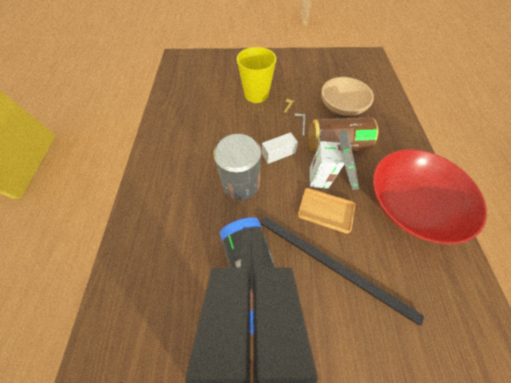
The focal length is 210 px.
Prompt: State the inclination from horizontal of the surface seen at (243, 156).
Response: 0°

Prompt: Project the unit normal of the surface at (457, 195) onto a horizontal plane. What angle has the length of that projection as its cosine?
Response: 40°

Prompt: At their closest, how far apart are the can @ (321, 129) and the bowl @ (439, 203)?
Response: 4 cm

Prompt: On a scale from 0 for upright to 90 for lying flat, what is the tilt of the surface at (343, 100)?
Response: 90°

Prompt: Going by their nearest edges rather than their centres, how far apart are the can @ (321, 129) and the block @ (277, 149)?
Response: 3 cm

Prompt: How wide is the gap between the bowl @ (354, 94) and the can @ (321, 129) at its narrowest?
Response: 3 cm

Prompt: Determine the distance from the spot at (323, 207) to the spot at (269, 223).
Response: 11 cm

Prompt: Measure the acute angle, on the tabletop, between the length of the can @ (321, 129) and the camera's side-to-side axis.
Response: 2°

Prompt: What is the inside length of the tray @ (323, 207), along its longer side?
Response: 9 cm

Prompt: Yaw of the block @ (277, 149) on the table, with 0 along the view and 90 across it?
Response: 66°

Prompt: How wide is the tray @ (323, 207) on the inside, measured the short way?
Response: 6 cm

